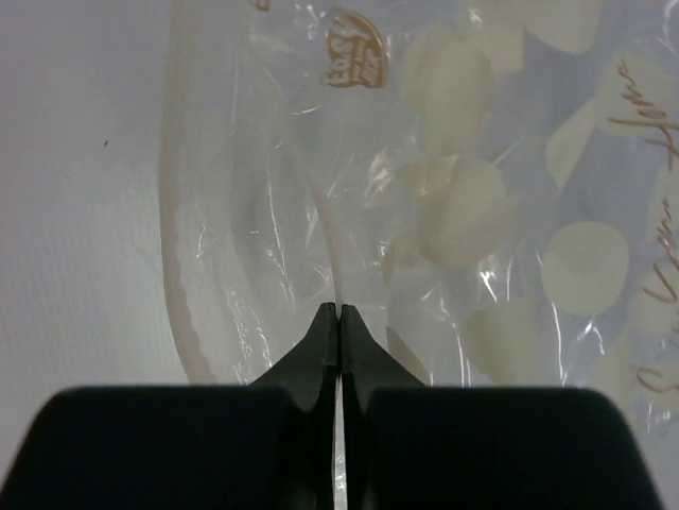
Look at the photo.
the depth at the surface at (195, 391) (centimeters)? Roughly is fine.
3
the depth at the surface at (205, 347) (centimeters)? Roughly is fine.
22
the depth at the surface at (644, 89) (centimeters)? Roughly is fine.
19
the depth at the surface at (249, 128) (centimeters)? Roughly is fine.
18
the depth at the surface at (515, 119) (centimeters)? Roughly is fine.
19
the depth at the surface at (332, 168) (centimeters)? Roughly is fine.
19
